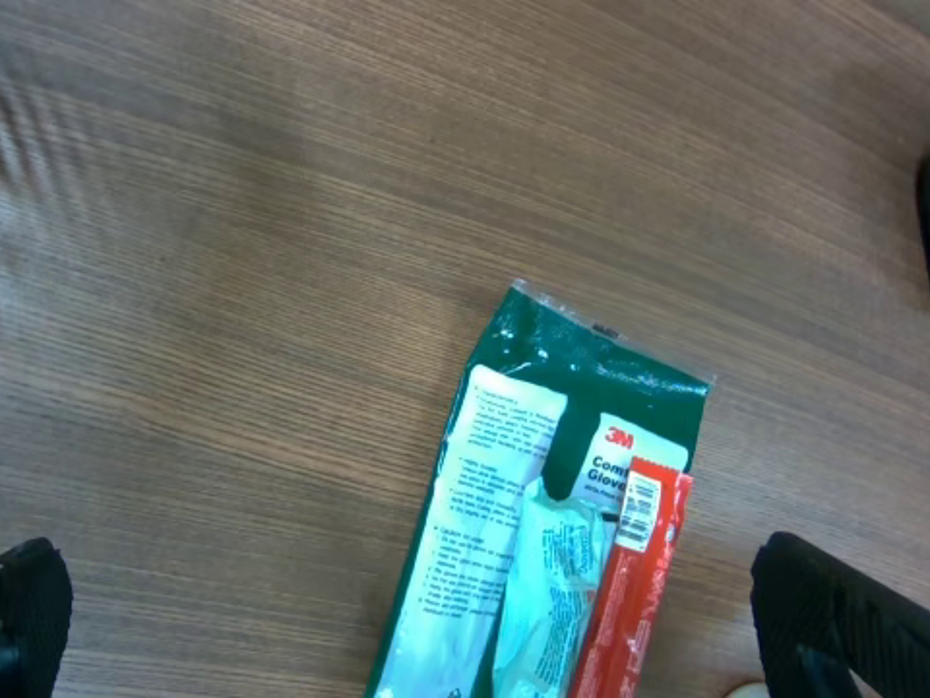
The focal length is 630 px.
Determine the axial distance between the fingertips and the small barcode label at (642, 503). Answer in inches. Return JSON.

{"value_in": 5.9}

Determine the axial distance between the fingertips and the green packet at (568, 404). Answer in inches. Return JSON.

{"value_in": 7.8}

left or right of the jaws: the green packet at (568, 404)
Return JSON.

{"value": "right"}

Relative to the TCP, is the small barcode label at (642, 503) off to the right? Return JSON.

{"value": true}

